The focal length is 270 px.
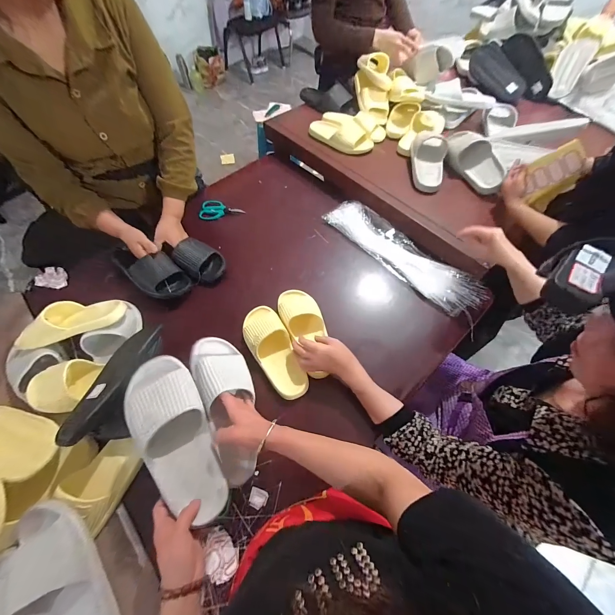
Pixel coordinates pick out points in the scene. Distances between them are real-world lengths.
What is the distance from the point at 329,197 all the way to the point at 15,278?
1819 millimetres

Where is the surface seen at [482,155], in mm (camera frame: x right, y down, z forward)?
(542, -471, 835)

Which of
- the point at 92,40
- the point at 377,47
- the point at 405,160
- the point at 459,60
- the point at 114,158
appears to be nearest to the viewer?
the point at 92,40

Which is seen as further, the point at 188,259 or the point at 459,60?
the point at 459,60

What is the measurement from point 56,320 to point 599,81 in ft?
6.985

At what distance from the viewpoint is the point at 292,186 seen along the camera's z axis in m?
1.003

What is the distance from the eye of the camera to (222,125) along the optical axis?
2207mm

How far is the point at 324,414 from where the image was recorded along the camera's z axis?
23.47 inches

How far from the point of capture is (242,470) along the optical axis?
1.610 feet

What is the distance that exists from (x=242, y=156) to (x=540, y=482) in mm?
2646

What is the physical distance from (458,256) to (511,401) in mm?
398

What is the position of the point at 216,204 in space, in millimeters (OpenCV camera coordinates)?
(-307, -347, 904)

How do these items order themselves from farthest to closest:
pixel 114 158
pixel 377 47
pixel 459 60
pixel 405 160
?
pixel 459 60 → pixel 377 47 → pixel 405 160 → pixel 114 158

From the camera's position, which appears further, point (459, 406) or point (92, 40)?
point (459, 406)

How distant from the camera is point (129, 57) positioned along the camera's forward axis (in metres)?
0.582

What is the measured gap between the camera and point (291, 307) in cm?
70.8

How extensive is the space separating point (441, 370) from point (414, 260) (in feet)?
1.211

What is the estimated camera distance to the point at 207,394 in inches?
18.09

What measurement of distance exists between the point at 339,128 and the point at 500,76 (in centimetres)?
77.6

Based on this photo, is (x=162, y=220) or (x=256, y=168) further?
(x=256, y=168)

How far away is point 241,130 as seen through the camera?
225.5cm

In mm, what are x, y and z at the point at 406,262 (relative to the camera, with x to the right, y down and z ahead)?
(291, -133, 790)

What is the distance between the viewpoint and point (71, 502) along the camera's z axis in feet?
1.564
